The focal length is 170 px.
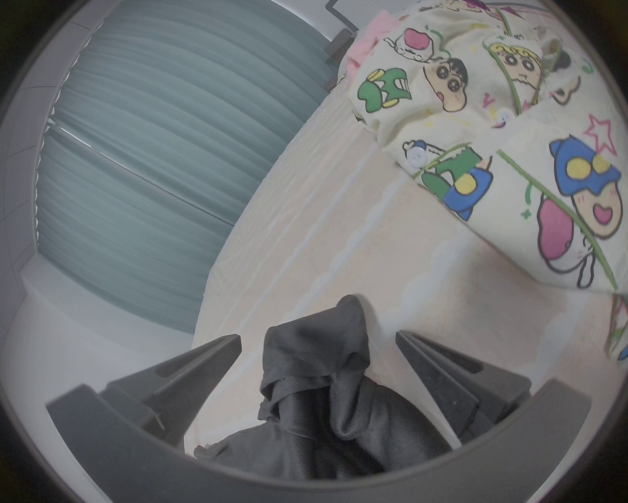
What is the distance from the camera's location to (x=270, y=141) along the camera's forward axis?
1.106 metres

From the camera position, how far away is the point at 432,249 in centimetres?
9.6

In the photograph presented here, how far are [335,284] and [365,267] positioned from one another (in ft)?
0.107

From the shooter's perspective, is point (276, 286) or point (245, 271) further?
point (245, 271)

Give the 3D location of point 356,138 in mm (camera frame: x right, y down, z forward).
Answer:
(70, -186, 243)

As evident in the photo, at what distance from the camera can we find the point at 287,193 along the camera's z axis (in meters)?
0.385

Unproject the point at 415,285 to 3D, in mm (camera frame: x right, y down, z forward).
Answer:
(65, 21, 96)

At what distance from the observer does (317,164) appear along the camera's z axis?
12.49 inches

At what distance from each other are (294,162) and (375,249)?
1.540ft

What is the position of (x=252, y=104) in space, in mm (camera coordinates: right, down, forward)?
(-433, -1048, 926)

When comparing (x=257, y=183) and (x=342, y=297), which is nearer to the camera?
(x=342, y=297)

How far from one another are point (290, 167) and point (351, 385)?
556mm

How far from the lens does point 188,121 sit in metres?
0.833

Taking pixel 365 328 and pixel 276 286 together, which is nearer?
pixel 365 328

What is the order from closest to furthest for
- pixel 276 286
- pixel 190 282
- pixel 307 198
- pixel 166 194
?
pixel 276 286, pixel 307 198, pixel 166 194, pixel 190 282

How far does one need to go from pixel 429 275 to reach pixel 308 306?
11.2 centimetres

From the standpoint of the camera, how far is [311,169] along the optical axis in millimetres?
331

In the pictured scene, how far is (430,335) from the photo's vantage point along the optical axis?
0.077 meters

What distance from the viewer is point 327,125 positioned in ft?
1.374

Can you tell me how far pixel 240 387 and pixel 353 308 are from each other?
0.723 feet

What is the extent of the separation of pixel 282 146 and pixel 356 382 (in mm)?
1406

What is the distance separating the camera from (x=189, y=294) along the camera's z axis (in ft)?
5.001

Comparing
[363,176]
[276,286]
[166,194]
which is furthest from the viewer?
[166,194]
